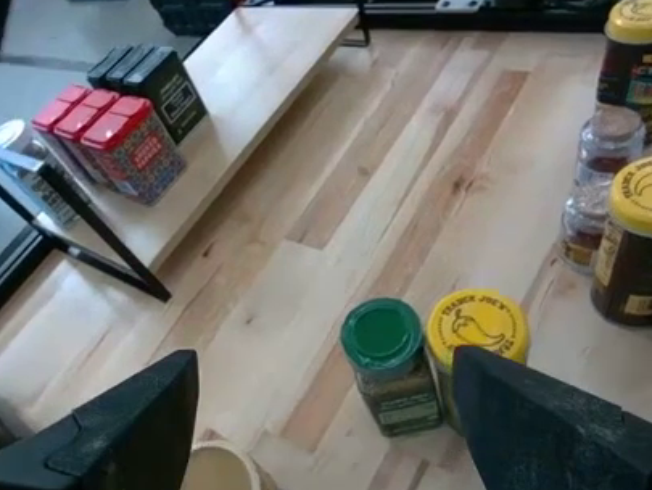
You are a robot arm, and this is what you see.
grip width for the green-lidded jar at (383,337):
3.8 centimetres
